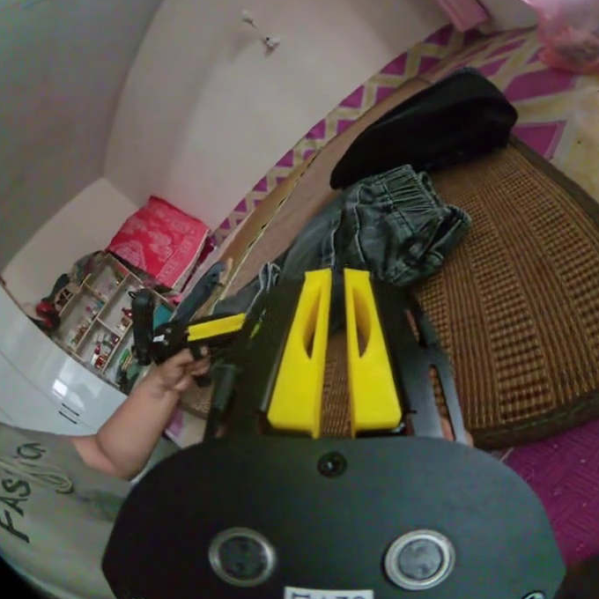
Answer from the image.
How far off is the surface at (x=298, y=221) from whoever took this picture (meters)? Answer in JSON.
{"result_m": 0.94}
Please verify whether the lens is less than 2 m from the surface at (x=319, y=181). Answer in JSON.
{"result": true}
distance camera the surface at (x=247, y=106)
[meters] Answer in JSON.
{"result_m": 1.84}
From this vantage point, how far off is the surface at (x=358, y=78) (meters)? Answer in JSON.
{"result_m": 1.41}
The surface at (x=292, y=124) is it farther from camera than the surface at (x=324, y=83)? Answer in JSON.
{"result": true}
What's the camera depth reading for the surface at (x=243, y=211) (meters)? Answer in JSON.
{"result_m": 2.90}
